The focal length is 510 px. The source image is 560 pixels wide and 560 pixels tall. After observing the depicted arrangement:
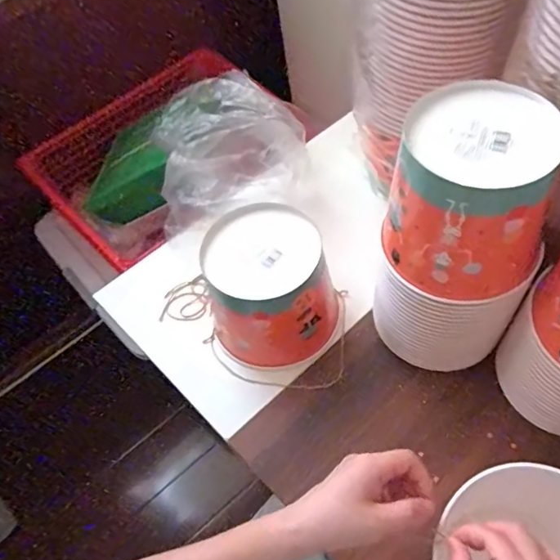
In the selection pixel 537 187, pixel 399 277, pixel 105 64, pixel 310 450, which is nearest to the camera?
pixel 537 187

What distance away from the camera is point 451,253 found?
0.433 meters

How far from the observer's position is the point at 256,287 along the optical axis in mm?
542

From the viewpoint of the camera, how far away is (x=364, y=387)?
59.8cm

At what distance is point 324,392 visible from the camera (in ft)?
1.977

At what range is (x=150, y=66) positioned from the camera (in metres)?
1.088

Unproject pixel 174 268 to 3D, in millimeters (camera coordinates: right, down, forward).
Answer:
(-137, -12, 715)

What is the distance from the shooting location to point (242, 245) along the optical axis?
577 millimetres

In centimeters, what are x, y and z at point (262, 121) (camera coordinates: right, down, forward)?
(-1.8, -20.4, 70.3)

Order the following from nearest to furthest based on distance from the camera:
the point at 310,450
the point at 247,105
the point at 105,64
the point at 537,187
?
the point at 537,187, the point at 310,450, the point at 247,105, the point at 105,64

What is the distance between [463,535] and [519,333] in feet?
0.801

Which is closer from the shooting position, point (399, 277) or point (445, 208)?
point (445, 208)

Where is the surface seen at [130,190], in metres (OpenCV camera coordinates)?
(-0.259, -0.154, 0.970)

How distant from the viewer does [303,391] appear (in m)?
0.606

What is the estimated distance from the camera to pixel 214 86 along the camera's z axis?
0.824 meters

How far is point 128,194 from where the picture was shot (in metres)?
0.971

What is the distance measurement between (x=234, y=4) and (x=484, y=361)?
92.7cm

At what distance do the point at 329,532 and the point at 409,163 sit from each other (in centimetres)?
29.6

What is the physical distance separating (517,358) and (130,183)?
2.386 feet

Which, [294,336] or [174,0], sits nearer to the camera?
[294,336]

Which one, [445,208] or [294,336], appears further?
[294,336]

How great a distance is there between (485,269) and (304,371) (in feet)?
0.863

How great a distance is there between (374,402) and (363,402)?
13 millimetres
